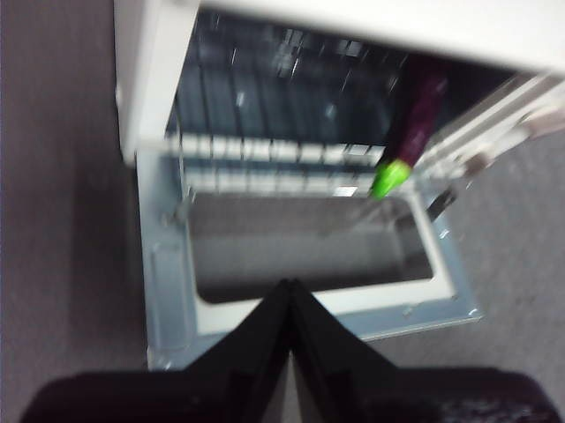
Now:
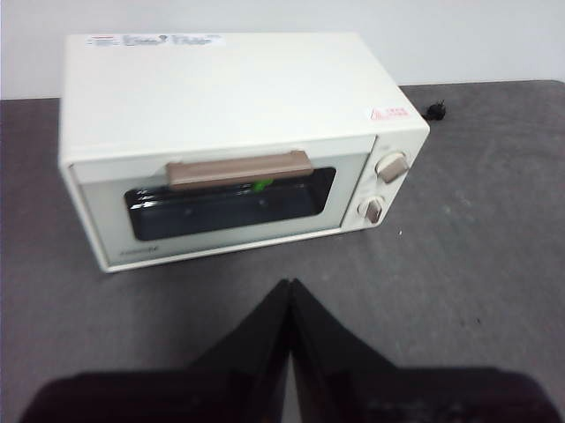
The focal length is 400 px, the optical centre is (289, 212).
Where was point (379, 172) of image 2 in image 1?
[524, 121]
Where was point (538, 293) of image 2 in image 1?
out of view
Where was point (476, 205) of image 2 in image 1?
[536, 168]
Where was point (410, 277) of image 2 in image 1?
[474, 240]
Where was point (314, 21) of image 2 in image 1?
out of view
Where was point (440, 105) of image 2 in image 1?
hidden
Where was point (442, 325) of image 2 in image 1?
[501, 300]
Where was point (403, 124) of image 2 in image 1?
out of view
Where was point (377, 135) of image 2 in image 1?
out of view
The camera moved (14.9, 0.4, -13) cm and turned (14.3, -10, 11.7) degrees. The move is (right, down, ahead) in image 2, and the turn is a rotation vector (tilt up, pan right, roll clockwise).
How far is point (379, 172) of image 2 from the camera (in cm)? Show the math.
In image 1: (524, 121)
Lens distortion: small
Corrected for the turn = (524, 121) rotated by (-14.3, 10, -11.7) degrees = (600, 161)
Disparity in x = 600 − 379 = 221 px
Pixels from centre = 600 − 289 = 311 px
Depth = (focal length × move right − pixels from centre × move ahead) / disparity = (400 × 14.9 − 311 × (-13)) / 221 = (5960 − (-4043)) / 221 = 10003 / 221 = 45.3 cm
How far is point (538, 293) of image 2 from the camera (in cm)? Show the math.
In image 1: out of view, so can't triangulate
Depth by eye ≈ 56.1 cm
